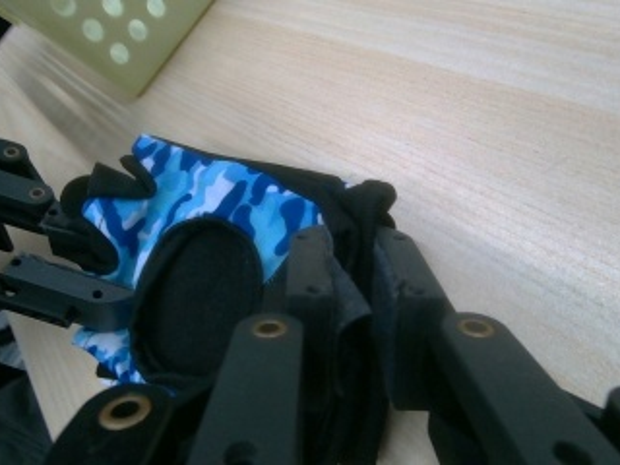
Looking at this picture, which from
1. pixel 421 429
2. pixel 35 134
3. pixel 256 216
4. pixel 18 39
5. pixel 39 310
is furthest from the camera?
pixel 18 39

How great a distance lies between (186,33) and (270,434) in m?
0.232

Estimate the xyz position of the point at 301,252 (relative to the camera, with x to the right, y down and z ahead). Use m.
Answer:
(-0.002, 0.004, 0.085)

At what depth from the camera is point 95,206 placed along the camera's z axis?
144 millimetres

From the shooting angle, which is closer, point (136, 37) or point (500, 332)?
point (500, 332)

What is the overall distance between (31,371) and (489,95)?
8.20 inches

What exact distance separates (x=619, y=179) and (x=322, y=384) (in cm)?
8.7

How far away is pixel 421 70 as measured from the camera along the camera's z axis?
0.465 feet

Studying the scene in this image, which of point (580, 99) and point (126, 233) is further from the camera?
point (126, 233)

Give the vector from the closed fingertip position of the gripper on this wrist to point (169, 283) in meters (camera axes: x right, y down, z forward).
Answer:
(-0.047, 0.008, 0.004)

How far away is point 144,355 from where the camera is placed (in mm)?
111

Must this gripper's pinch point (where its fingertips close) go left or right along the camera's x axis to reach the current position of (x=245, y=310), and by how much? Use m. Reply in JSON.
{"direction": "left", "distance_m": 0.024}

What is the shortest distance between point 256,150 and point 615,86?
115 millimetres

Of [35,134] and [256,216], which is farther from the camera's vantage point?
[35,134]

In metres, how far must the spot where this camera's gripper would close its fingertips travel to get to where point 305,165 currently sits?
0.050

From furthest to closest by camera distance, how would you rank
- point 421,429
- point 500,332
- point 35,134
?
point 35,134, point 421,429, point 500,332

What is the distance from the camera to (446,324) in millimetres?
67

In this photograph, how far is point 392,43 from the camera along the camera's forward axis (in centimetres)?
15.3

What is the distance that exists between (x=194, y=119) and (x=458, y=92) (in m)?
0.118

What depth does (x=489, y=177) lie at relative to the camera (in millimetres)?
116

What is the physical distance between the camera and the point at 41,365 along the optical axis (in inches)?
7.03

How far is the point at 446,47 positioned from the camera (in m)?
0.141

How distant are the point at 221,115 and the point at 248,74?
22 millimetres

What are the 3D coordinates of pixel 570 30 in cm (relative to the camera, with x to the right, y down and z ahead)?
(7.5, -5.8, 12.1)

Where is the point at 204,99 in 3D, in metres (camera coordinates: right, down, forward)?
(-0.050, -0.062, 0.197)

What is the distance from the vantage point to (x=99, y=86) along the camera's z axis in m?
0.257

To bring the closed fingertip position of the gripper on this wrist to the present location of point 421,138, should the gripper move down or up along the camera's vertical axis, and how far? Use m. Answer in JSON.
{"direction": "up", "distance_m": 0.036}
